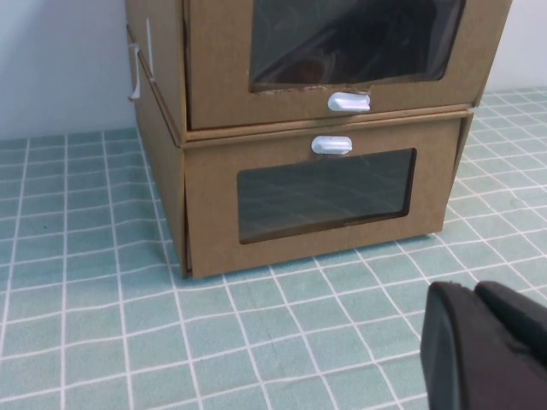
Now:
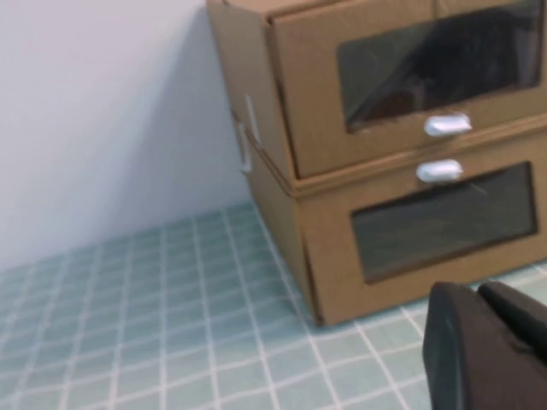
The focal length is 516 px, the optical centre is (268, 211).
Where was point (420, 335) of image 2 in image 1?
[283, 300]
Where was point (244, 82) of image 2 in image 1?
[146, 0]
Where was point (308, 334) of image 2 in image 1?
[173, 284]
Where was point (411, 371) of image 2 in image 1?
[267, 333]
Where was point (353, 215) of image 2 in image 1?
[240, 175]
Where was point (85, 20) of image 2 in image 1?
out of view
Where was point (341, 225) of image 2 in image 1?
[226, 183]
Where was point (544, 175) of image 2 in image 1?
[424, 166]
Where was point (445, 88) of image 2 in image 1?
[355, 64]
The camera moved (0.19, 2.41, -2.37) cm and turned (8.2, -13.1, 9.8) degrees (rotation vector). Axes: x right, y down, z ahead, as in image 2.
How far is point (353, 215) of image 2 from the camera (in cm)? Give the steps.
Same point in image 1: (240, 175)
Lens distortion: small
With the camera's turn undone = (240, 175) rotated by (-8.2, 13.1, -9.8) degrees = (359, 244)
Disparity in y = 244 − 215 = 29 px
Pixels from centre = 244 − 211 = 33 px
Depth = (focal length × move down − pixels from centre × move ahead) / disparity = (516 × 2.41 − 33 × (-2.37)) / 29 = (1243.56 − (-78.21)) / 29 = 1321.77 / 29 = 45.6 cm
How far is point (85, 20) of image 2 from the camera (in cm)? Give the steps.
Same point in image 1: out of view, so can't triangulate
Depth by eye ≈ 64.3 cm
